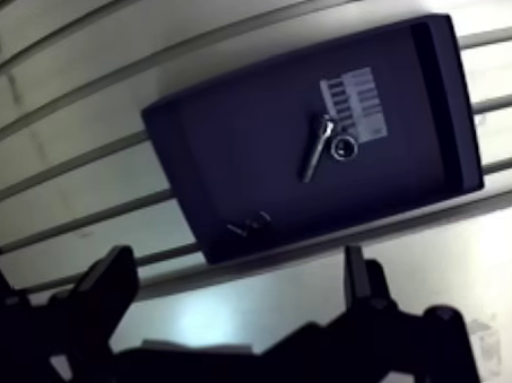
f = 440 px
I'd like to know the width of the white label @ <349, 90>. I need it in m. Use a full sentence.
The white label @ <349, 90> is approximately 0.04 m in width.
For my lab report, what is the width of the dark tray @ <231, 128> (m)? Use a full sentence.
The true width of the dark tray @ <231, 128> is 0.13 m.
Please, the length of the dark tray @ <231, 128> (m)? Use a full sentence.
The maximum extent of the dark tray @ <231, 128> is roughly 0.21 m.
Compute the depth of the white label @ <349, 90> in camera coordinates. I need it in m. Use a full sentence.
In this image, the depth of the white label @ <349, 90> is roughly 0.29 m.
